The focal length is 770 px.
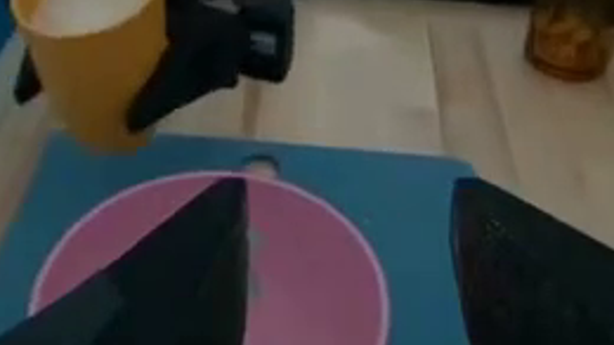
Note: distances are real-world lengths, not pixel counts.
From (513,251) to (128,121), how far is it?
0.343m

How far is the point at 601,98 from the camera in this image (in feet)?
1.931

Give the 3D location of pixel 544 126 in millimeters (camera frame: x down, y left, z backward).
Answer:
(-34, -171, -556)

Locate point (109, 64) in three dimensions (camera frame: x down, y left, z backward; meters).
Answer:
(-0.054, 0.099, -0.378)

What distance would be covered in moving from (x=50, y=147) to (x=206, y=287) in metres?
0.455

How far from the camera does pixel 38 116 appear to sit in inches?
20.89

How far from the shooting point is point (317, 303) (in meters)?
0.383

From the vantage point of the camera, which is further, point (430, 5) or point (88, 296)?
point (430, 5)

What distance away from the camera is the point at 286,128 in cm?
53.9

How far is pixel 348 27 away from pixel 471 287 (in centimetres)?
56.2

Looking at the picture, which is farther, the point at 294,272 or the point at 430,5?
the point at 430,5

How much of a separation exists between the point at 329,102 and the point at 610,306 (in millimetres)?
496

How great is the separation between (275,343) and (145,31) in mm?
167

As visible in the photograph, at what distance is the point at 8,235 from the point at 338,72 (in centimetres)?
27.2

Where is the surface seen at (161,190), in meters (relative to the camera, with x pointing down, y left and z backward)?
(0.008, 0.072, -0.382)

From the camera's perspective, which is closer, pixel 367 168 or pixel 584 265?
pixel 584 265

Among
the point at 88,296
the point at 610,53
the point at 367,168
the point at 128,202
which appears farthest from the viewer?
the point at 610,53

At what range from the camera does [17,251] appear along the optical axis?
43.5cm

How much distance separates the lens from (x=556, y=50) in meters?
0.594

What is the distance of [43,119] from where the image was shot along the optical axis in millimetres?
529

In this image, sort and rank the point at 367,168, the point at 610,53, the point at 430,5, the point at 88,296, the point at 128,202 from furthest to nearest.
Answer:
1. the point at 430,5
2. the point at 610,53
3. the point at 367,168
4. the point at 128,202
5. the point at 88,296

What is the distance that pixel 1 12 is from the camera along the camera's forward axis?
57.7 cm

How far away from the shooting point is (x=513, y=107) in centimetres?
57.1
